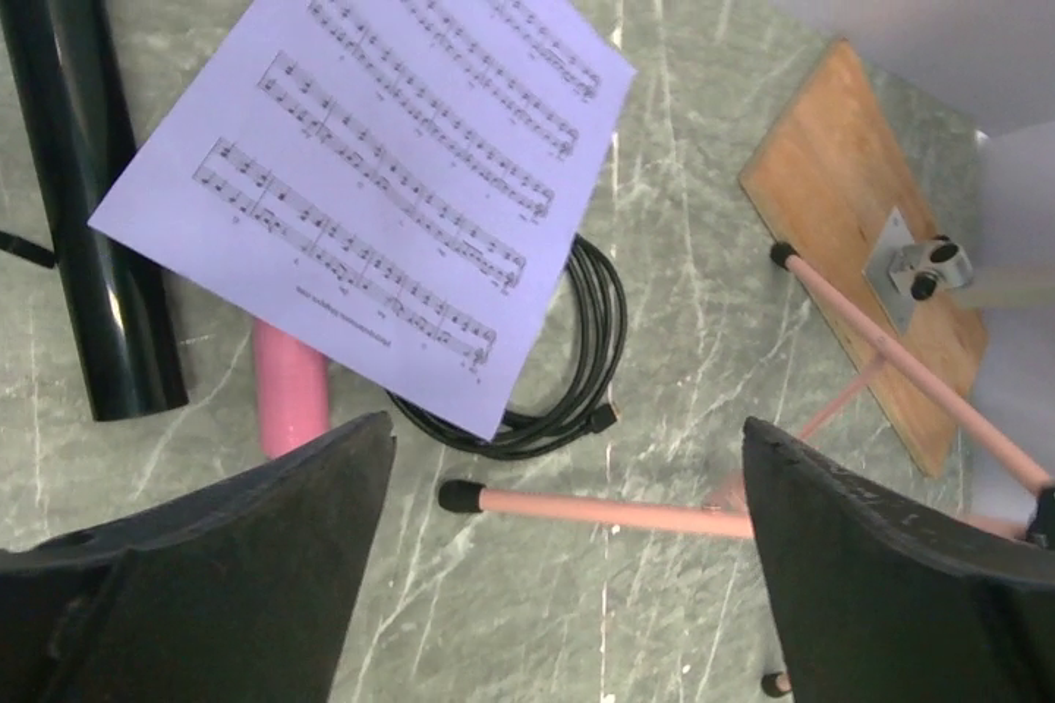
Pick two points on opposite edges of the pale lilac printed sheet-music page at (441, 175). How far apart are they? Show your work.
Physical size ≈ 20.9 cm
Endpoints: (216, 52), (570, 246)
Size in the image = √((570 − 216)² + (246 − 52)²) = 404 px
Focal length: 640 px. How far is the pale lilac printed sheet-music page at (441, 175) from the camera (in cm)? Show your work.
Distance from the camera = focal length × physical size / size in the image = 640 × 20.9 / 404 = 33.1 cm
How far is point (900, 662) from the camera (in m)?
0.073
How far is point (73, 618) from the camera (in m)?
0.058
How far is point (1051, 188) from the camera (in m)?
0.793
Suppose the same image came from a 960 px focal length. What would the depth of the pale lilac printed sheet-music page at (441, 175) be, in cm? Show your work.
Distance from the camera = focal length × physical size / size in the image = 960 × 20.9 / 404 = 49.7 cm
